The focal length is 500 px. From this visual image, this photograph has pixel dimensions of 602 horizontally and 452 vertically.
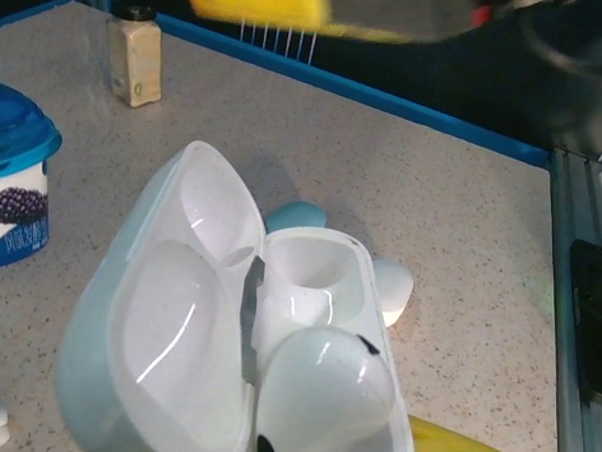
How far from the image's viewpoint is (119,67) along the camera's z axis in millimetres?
531

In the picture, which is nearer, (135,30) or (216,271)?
(216,271)

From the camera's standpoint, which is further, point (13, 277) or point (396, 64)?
point (396, 64)

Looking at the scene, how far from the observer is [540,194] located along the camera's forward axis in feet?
1.908

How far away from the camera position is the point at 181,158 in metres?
0.077

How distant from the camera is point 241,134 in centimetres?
55.5

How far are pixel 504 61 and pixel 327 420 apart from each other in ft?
2.251

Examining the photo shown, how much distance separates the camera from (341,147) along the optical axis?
575 millimetres

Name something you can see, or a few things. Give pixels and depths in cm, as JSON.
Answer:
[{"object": "open white pebble-shaped charging case", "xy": [281, 372], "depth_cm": 6.1}]

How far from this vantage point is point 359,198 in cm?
50.7

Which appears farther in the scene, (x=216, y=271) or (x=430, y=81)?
(x=430, y=81)

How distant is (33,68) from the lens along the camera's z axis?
1.890 ft

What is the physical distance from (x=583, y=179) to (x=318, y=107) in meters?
0.350

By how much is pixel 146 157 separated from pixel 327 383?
1.530 feet

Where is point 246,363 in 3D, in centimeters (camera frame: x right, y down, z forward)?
(-0.7, 1.8, 6.4)

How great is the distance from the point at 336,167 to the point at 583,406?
32.0cm

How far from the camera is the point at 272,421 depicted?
60 mm

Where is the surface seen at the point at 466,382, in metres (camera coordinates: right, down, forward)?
(0.123, 0.116, 0.360)
